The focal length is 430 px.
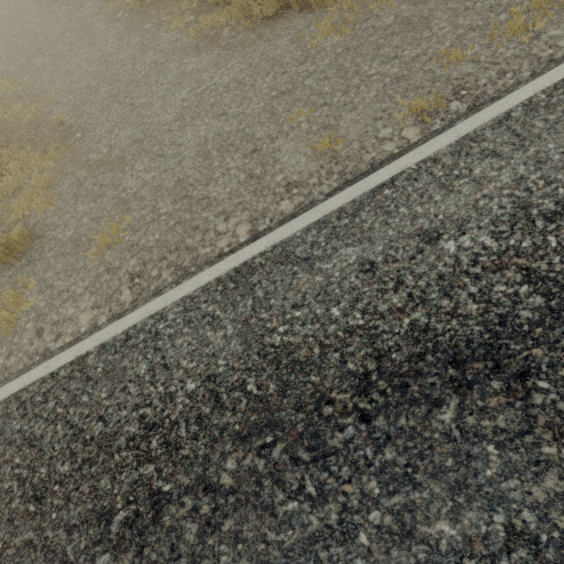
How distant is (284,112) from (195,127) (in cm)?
129

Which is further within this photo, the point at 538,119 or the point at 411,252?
the point at 538,119

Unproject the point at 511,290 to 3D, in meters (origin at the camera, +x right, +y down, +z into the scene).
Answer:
(1.60, 0.05, 3.20)

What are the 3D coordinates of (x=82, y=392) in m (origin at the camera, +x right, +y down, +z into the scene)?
(-1.89, 1.04, 3.85)

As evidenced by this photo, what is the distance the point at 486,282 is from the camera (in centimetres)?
329

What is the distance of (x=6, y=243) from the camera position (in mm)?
5321

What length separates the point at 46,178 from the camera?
6163 mm

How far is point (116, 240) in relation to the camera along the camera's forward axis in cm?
503

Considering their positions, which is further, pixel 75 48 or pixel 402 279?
pixel 75 48

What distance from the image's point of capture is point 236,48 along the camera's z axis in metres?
6.64

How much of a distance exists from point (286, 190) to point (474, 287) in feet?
7.15

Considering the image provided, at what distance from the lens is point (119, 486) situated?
327cm

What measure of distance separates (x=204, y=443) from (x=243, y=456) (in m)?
0.34

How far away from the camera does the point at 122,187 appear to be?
5.54m

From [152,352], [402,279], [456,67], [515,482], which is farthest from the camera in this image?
[456,67]

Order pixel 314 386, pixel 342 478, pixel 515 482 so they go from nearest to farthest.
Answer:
pixel 515 482 < pixel 342 478 < pixel 314 386

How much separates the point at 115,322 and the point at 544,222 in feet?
12.6

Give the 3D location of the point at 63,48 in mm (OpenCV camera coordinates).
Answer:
(-4900, -5217, 8995)

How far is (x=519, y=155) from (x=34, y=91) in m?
9.01

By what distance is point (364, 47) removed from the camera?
547cm

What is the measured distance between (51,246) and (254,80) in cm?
356

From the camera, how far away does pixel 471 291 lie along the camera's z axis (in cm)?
328

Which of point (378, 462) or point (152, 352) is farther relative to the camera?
point (152, 352)
